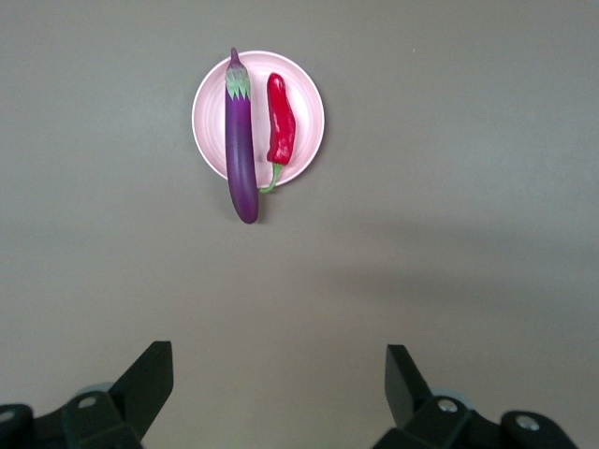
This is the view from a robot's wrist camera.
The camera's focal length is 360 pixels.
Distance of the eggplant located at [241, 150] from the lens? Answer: 515 millimeters.
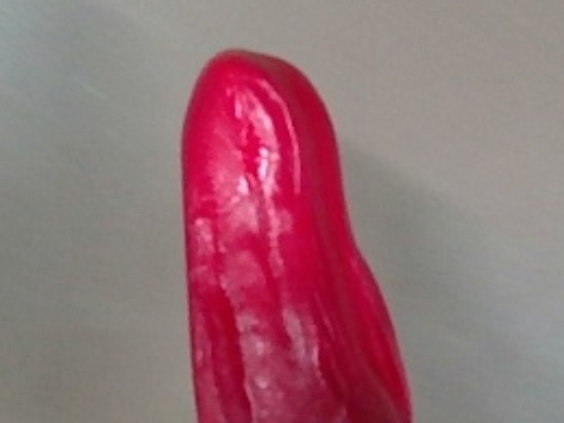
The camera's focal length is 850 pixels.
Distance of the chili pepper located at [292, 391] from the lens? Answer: 130 millimeters.
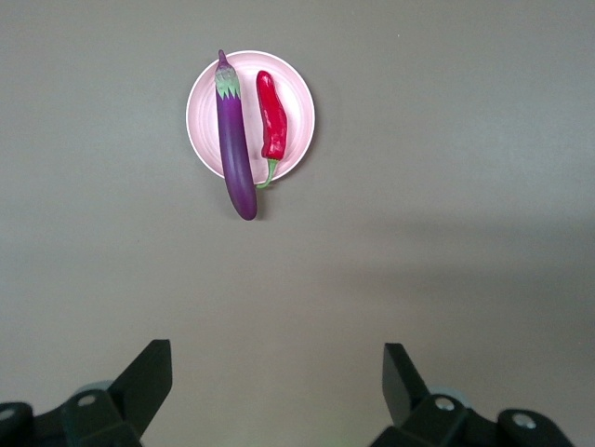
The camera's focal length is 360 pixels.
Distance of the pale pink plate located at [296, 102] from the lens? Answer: 555 millimeters.
